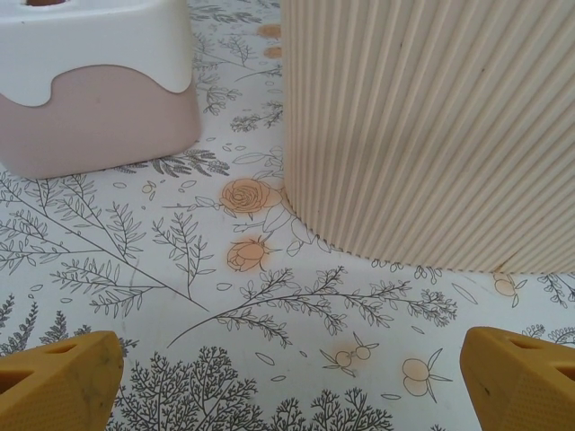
which way to nudge the arm for the tissue box at [99, 81], left or right
Left
in my own camera frame should I move up or down so I'm pointing straight at the tissue box at [99, 81]
Up
In gripper-forward terms, how far away is the tissue box at [99, 81] from the tips? Roughly is fine.
11 cm
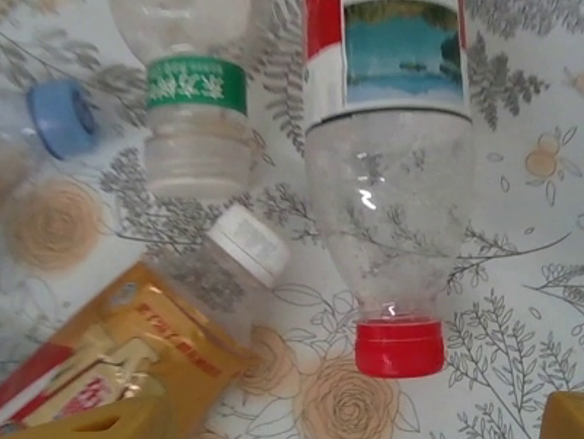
which way to nudge the arm for the red-capped bottle, left or right
Right
In gripper-forward terms, how far away is the red-capped bottle from the tips? Roughly is fine.
11 cm
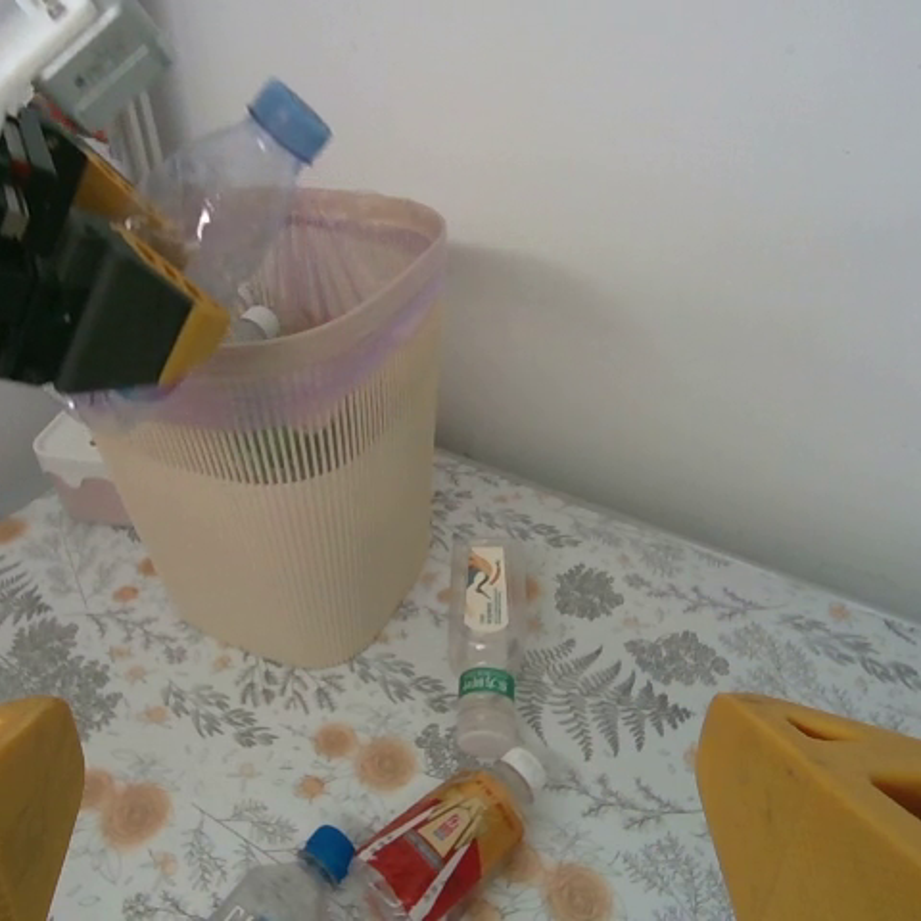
which way to nudge the arm for the red label at [442, 839], left or right
Right
In gripper-forward terms, how far away is the red label at [442, 839] from the tips? Roughly is fine.
22 cm
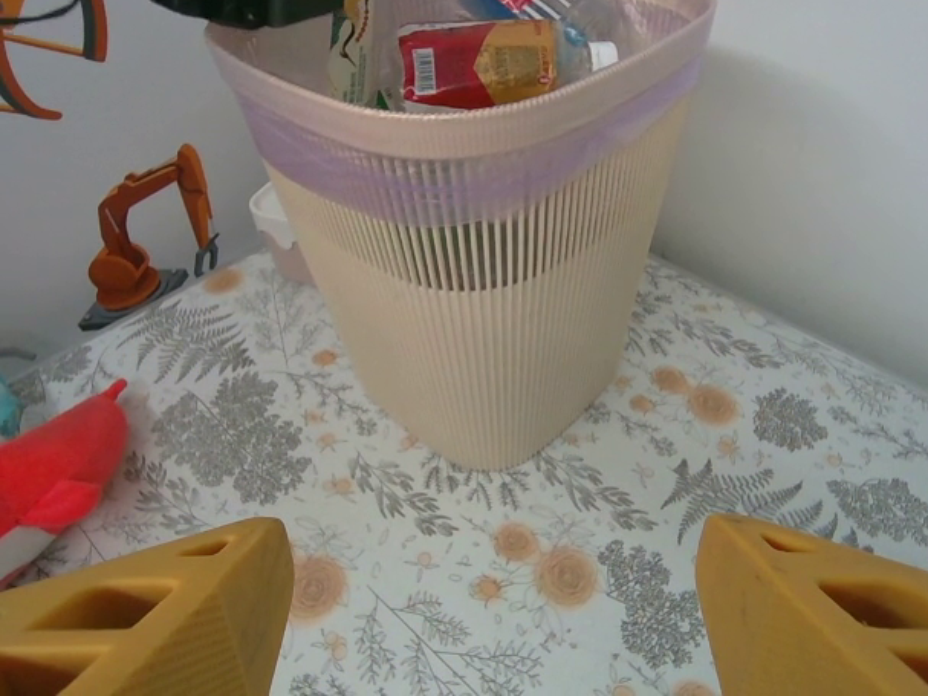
In gripper-forward terms, how far away is the plastic bottles at [489, 61] from the tips? Roughly is fine.
30 cm
